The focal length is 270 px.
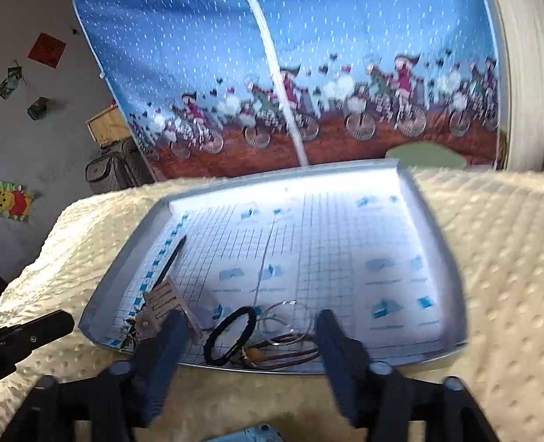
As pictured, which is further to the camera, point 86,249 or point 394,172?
point 86,249

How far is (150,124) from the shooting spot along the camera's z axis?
3.413 feet

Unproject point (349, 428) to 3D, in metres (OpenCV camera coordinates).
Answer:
(0.055, 0.134, 0.133)

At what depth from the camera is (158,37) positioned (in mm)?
773

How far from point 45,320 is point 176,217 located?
275mm

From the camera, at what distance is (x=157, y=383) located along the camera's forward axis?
2.46 inches

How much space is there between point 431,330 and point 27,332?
0.29 metres

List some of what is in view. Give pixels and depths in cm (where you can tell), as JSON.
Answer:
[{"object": "yellow bead", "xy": [254, 354], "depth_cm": 18.9}, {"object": "black hair tie", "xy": [230, 335]}, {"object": "thin wire bangle", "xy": [281, 315]}]

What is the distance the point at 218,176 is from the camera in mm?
1122

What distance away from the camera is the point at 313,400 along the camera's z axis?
0.511 ft

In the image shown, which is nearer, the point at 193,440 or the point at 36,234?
the point at 193,440

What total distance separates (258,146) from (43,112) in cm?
198.8

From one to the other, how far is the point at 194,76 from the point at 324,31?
1.543ft

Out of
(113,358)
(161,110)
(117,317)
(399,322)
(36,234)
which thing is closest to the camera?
(399,322)

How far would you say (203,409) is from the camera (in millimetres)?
161

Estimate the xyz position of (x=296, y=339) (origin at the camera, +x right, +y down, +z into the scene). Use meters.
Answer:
(0.021, 0.091, 0.194)

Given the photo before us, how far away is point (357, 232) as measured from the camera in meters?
0.27

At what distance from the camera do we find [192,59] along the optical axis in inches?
31.58
